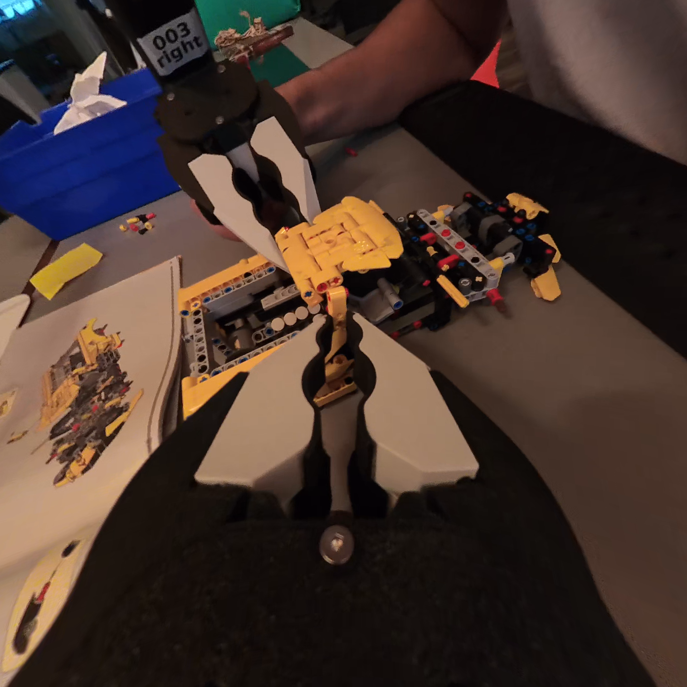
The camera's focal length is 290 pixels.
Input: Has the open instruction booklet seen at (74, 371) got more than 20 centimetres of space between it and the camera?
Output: yes
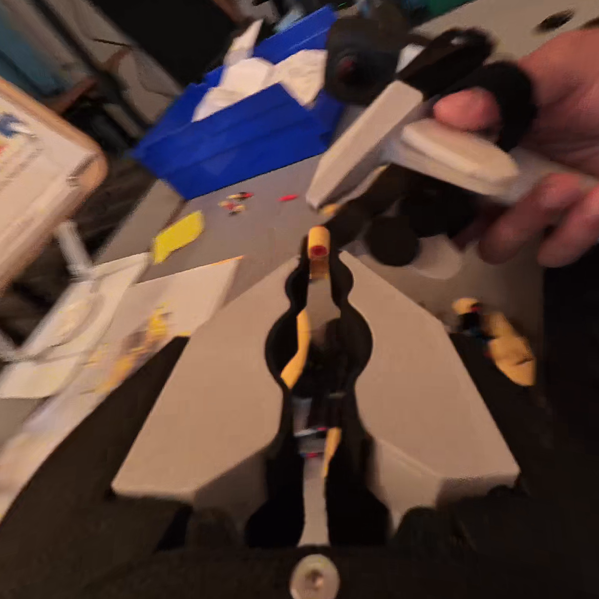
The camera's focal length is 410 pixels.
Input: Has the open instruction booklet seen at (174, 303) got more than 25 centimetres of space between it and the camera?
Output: yes
